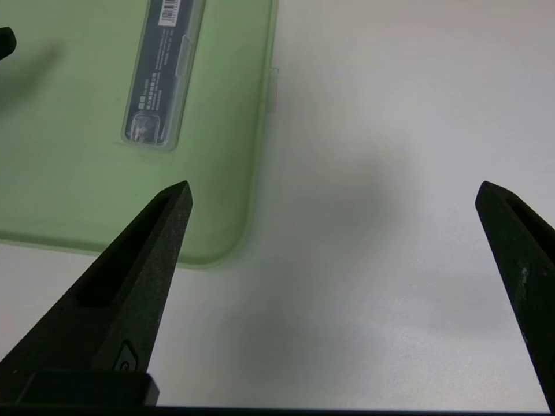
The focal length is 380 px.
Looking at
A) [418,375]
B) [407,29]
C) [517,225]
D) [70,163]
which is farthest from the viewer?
[70,163]

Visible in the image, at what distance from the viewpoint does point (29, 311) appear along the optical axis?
280 mm

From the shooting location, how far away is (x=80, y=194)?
278mm

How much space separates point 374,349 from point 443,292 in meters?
0.06

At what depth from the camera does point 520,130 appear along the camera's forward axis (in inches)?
8.73

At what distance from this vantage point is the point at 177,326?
0.26 m

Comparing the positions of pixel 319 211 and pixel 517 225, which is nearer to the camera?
pixel 517 225

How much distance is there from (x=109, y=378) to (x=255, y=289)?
0.19 meters

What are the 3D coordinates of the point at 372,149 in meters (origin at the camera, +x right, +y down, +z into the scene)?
(0.061, -0.038, 0.240)

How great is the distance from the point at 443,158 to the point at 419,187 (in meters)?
0.02

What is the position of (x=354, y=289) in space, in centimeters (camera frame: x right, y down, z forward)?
(4.9, 5.1, 23.4)

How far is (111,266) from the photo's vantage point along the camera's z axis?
0.09 m

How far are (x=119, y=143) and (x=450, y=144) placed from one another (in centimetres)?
22.6

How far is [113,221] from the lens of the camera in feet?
0.89

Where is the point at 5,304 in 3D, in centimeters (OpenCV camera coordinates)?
(-19.9, 7.1, 28.4)

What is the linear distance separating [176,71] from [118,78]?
0.06 m

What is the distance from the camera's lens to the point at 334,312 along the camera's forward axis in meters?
0.23

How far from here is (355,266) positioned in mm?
235

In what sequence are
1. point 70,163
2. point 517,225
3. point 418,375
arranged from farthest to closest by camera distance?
1. point 70,163
2. point 418,375
3. point 517,225

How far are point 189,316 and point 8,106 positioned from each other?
0.21m

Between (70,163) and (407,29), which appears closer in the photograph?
(407,29)

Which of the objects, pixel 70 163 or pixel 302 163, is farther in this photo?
pixel 70 163

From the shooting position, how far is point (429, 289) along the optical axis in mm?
224
